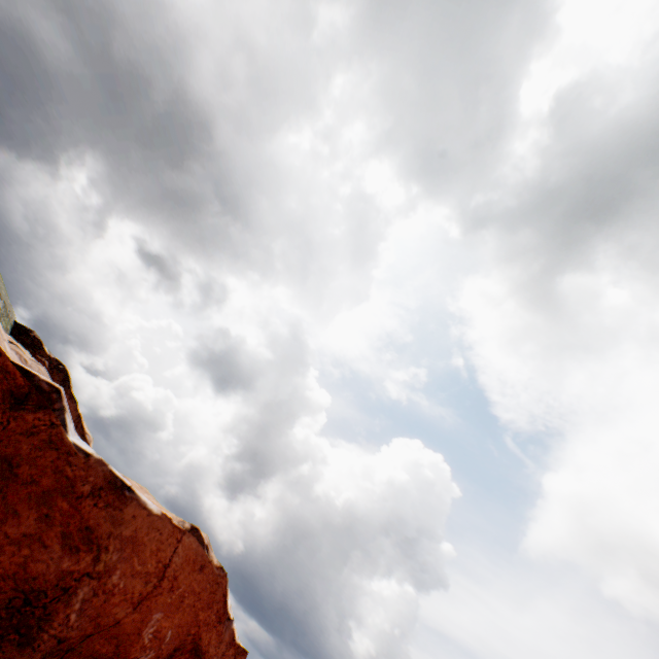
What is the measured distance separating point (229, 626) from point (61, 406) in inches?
640

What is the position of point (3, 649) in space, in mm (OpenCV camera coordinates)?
(-11003, 10795, 11125)

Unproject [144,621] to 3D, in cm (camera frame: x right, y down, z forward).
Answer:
(-783, 1237, 1396)

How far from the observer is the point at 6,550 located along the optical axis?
436 inches

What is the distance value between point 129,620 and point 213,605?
4.98 metres

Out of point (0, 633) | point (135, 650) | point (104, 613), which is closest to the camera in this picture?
point (0, 633)

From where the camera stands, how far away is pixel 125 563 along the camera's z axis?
12.9 metres

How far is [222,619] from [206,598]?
2644mm

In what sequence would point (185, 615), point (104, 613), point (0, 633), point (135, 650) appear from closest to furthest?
point (0, 633) → point (104, 613) → point (135, 650) → point (185, 615)

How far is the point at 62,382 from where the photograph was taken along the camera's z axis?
165ft

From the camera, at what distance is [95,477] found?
12188mm

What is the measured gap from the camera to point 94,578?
12227mm

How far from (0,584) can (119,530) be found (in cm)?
348

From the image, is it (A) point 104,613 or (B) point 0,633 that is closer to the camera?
(B) point 0,633

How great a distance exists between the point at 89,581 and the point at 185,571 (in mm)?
4236

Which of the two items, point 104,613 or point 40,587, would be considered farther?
point 104,613

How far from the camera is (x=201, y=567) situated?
1603 cm

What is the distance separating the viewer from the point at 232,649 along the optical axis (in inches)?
790

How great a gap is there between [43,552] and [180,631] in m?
8.30

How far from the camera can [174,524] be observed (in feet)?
47.8

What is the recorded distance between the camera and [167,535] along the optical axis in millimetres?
14203

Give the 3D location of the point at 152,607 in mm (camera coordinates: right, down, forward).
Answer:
(-7574, 11902, 14133)
